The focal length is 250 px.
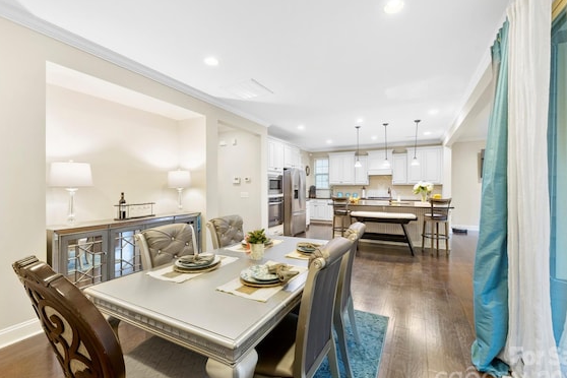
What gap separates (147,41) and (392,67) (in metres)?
2.57

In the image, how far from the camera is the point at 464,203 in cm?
679

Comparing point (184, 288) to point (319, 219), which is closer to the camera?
point (184, 288)

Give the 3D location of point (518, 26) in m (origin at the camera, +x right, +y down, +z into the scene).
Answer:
(1.47, -1.01, 1.51)

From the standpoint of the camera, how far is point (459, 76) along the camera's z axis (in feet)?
9.72

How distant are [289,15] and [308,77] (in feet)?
3.69

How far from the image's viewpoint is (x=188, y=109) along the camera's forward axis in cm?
358

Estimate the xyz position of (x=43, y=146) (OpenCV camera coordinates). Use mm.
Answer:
(-2099, -368, 2223)

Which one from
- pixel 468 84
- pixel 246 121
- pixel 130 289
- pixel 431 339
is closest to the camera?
pixel 130 289

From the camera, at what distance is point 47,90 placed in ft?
9.10

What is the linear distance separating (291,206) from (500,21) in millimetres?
4779

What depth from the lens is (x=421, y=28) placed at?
2.11 m

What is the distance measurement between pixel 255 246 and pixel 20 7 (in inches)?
103

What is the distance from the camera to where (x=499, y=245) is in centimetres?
164

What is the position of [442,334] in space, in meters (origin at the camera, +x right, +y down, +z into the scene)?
(1.35, 1.23, 2.05)

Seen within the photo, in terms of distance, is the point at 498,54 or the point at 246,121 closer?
the point at 498,54

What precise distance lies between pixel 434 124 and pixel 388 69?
9.96 feet

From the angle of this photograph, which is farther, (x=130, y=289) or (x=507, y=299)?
(x=507, y=299)

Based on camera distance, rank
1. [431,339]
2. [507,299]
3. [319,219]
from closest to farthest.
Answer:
[507,299], [431,339], [319,219]

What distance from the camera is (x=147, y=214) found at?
3.56 meters

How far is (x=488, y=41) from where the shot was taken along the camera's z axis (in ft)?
7.40

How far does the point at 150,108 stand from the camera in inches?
140

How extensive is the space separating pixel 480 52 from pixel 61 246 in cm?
443
